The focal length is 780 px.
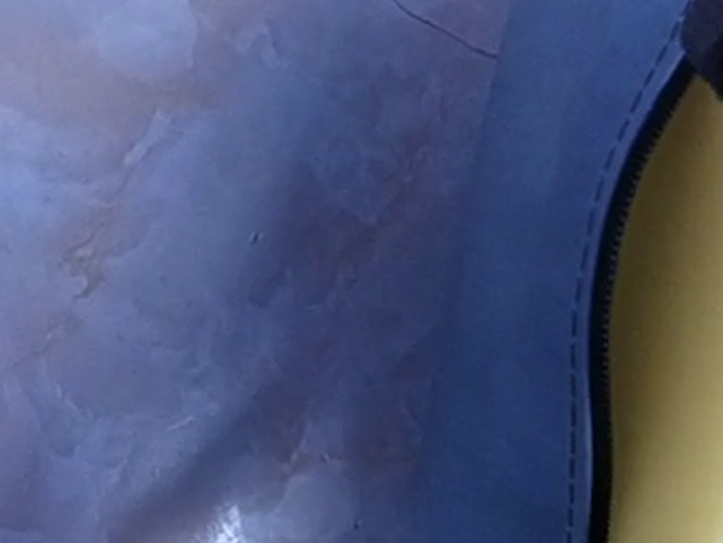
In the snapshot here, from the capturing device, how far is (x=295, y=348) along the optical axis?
159 mm

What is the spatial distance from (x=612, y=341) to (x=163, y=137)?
96 millimetres

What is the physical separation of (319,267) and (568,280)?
3.03 inches

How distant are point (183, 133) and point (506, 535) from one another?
0.10 m

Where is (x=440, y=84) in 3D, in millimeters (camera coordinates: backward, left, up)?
(-177, -18, 43)

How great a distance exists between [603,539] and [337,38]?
4.63 inches

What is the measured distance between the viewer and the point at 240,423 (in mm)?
153

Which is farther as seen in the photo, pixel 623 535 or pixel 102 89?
pixel 102 89

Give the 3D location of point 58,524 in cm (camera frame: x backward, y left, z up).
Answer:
(-13.5, 5.9, -4.7)

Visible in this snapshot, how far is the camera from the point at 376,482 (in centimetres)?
16.6

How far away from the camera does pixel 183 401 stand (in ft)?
0.49

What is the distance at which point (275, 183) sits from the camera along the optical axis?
6.24 inches

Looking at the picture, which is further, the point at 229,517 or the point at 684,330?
the point at 229,517

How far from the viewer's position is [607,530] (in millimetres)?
93

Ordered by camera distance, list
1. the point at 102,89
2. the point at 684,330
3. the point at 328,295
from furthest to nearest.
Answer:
the point at 328,295
the point at 102,89
the point at 684,330

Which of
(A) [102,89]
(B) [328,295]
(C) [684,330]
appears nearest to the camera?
(C) [684,330]

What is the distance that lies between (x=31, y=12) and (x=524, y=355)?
111 mm

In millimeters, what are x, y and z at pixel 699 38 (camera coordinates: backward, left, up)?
(-59, -28, 20)

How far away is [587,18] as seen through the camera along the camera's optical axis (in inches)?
3.86

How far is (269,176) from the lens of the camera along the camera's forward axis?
158 millimetres

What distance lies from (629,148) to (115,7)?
0.347ft

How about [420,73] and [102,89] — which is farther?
[420,73]

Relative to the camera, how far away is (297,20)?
0.16 m
